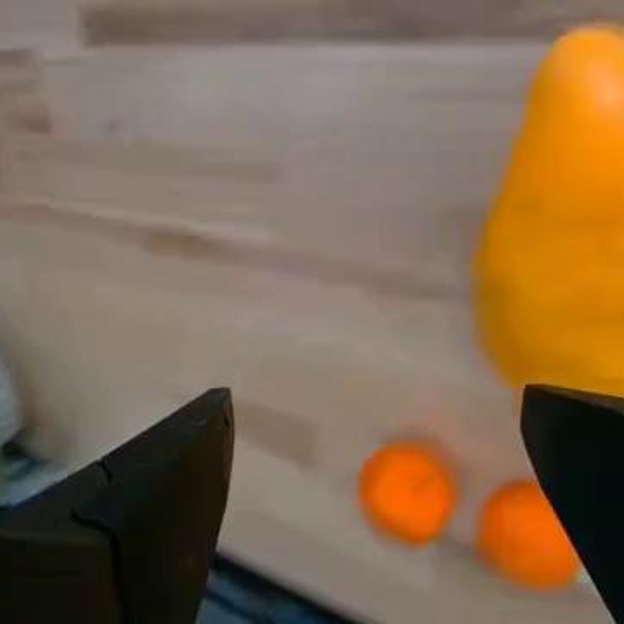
**Tell me the along-axis distance from the gripper's tips to the large orange-yellow fruit seen at (591, 224).**
4.8 centimeters more.

**is the gripper right of the large orange-yellow fruit seen at (591, 224)
Yes or no?**
No.

**Quick one: in the hand's frame, is the large orange-yellow fruit seen at (591, 224) up or down from the tool line, and how far?**
2.7 centimeters up in the wrist view.

